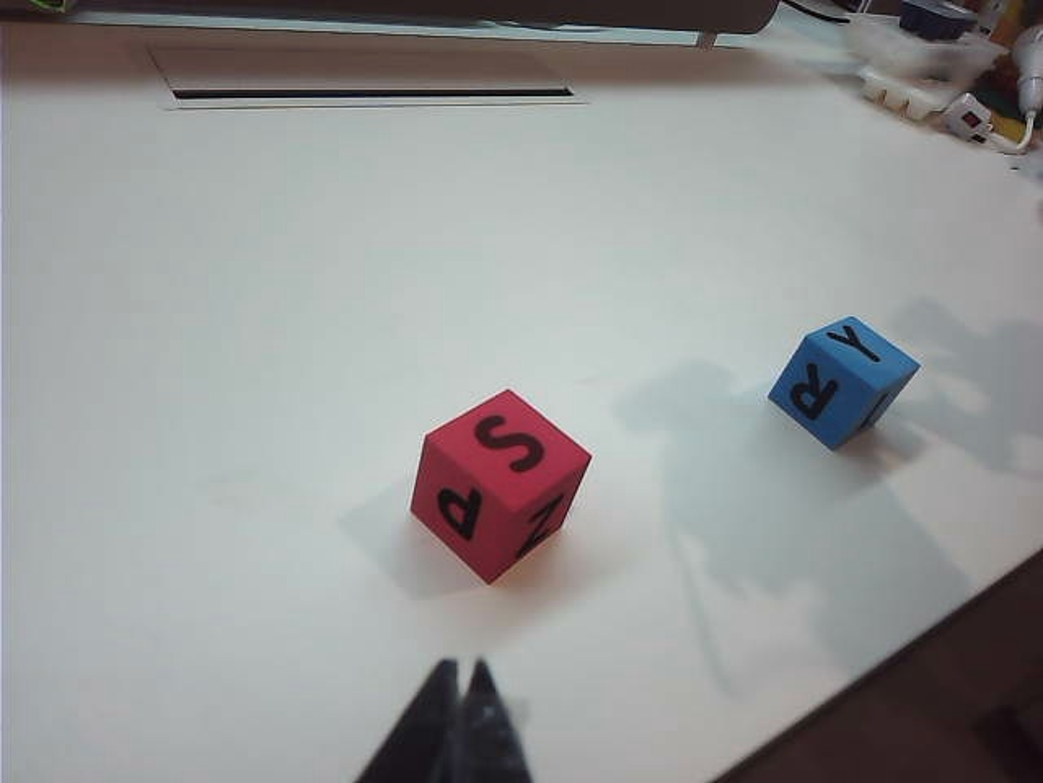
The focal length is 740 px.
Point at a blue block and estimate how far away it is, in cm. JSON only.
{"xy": [843, 380], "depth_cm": 42.6}
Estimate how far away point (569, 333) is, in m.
0.473
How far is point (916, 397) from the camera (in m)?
0.512
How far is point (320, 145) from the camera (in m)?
0.576
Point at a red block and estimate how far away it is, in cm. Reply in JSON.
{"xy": [501, 483], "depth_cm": 30.0}
